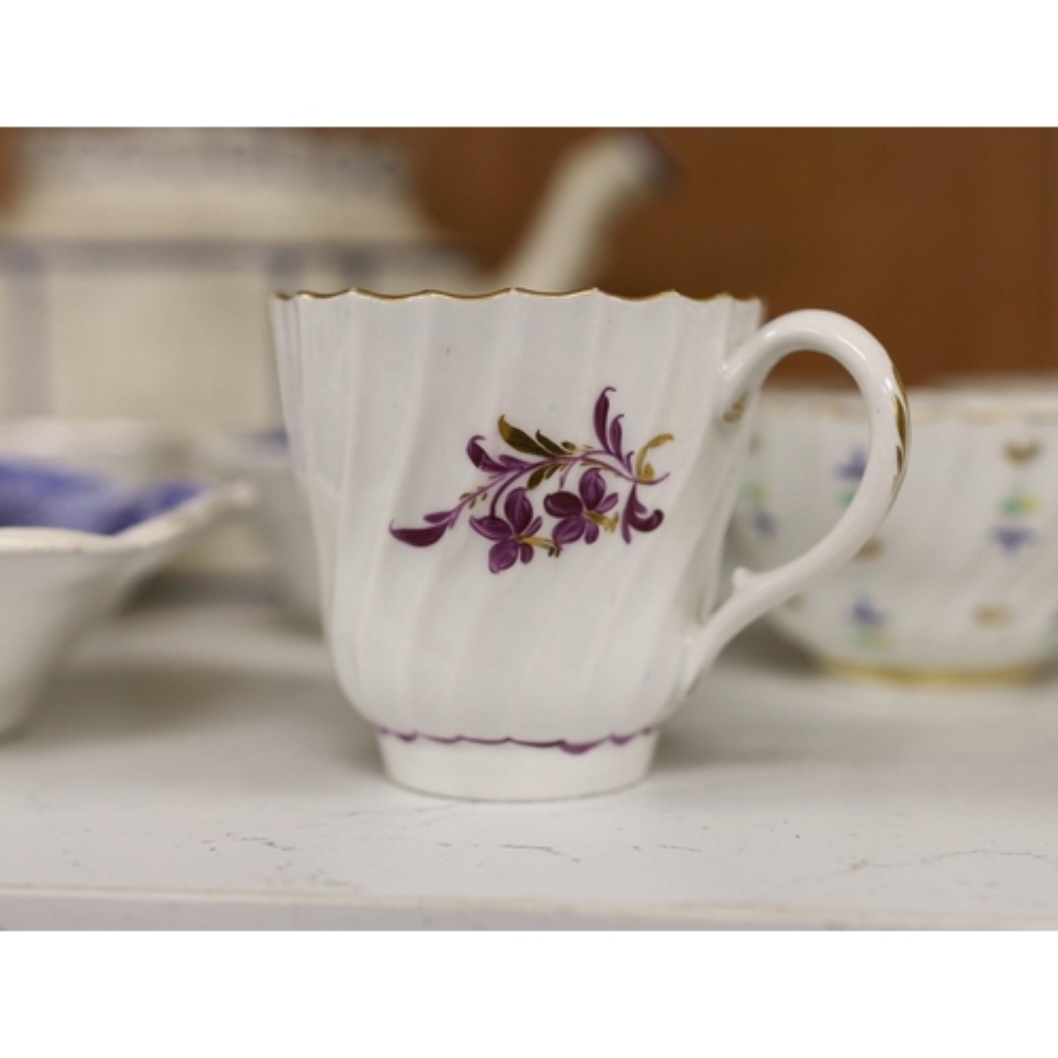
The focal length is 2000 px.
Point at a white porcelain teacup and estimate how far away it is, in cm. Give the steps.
Pixel: (540, 515)
Opposite edges: (329, 637), (862, 329)
Size in pixels = √((862 - 329)² + (637 - 329)²) = 616 px
Physical size ≈ 8.0 cm
Distance = focal length × physical size / size in pixels = 2000 × 8.0 / 616 = 26.0 cm
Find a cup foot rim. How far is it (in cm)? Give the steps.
Pixel: (515, 767)
Opposite edges: (384, 764), (648, 767)
Size in pixels = √((648 - 384)² + (767 - 764)²) = 264 px
Physical size ≈ 3.6 cm
Distance = focal length × physical size / size in pixels = 2000 × 3.6 / 264 = 27.3 cm
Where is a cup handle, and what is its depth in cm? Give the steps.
Pixel: (870, 487)
Opposite edges: (688, 690), (853, 322)
Size in pixels = √((853 - 688)² + (690 - 322)²) = 403 px
Physical size ≈ 5.2 cm
Distance = focal length × physical size / size in pixels = 2000 × 5.2 / 403 = 25.8 cm
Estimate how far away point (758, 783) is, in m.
0.280
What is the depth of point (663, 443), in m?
0.258
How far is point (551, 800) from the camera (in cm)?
27.2
